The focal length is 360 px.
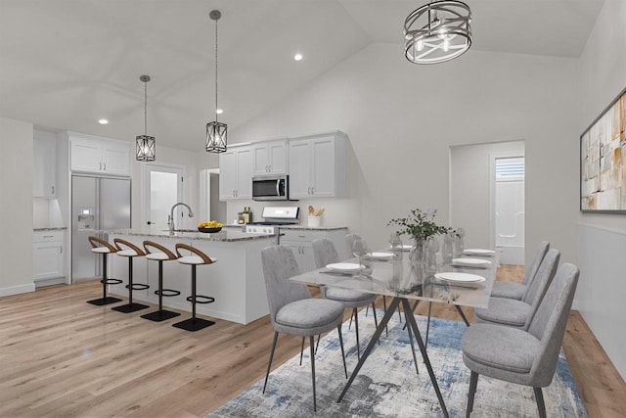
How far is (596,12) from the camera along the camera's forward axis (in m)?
3.01

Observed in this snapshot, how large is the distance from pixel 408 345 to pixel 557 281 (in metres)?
1.53

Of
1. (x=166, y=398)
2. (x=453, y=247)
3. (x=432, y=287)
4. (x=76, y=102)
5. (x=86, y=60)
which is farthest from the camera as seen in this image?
(x=76, y=102)

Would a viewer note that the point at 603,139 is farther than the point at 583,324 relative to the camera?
No

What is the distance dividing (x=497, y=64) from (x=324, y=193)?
9.23ft

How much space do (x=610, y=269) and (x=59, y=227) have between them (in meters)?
6.81

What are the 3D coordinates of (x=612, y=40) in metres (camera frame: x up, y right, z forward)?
(1.25, 2.23, 2.65)

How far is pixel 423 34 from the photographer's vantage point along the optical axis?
2.09m

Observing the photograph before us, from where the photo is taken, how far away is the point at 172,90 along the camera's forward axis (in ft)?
16.9

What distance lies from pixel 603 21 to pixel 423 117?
2.26m

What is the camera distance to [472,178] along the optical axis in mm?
6738

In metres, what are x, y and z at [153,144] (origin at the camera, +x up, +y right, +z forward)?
(0.79, -1.95, 4.35)

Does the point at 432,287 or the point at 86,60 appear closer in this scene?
the point at 432,287

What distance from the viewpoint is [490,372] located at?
1666 mm

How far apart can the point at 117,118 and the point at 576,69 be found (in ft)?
20.3

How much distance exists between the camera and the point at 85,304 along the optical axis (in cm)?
433

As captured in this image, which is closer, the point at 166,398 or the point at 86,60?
the point at 166,398

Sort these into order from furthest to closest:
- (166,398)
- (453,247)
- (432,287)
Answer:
1. (453,247)
2. (166,398)
3. (432,287)

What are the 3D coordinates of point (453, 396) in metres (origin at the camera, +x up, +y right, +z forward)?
(-1.16, 0.87, 2.20)

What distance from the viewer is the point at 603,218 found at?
3031mm

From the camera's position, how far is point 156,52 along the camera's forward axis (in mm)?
4324

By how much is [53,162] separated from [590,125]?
7.10m

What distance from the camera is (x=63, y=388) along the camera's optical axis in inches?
92.4
